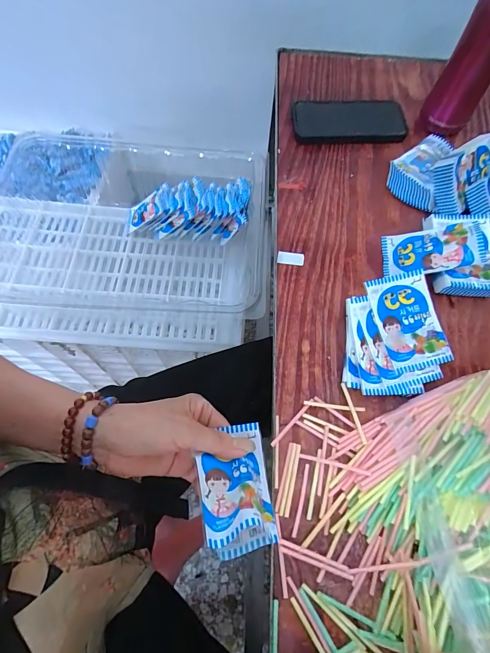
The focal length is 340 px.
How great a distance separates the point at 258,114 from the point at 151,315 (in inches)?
30.19

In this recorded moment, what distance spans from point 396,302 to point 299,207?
0.182 meters

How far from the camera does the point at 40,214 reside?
69.9cm

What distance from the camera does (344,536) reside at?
30.1 centimetres

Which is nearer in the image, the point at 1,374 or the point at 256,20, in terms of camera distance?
the point at 1,374

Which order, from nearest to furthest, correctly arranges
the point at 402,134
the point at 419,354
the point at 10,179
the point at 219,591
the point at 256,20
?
the point at 419,354, the point at 402,134, the point at 256,20, the point at 219,591, the point at 10,179

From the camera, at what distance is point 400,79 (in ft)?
1.844

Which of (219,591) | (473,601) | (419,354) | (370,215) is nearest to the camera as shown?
(473,601)

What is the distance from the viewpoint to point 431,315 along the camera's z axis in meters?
0.370

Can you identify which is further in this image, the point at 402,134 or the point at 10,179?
the point at 10,179

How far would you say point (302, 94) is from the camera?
53.2cm

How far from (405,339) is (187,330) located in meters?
0.364

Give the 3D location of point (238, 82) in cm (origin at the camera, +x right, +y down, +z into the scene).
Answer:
(-1.6, -62.5, 87.7)

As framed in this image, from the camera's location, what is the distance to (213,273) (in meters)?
0.673

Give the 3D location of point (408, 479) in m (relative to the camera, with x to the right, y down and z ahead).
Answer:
(0.144, 0.134, 0.301)

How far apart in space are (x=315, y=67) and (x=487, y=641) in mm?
736

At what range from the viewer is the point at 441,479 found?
290 millimetres

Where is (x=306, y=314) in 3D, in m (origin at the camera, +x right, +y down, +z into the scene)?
(0.071, -0.014, 0.390)

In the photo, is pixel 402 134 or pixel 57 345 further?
pixel 57 345

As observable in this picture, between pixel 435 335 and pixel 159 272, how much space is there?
516mm

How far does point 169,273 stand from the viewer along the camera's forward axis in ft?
2.207

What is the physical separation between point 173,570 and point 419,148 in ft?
2.319

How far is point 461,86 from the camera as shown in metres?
0.466
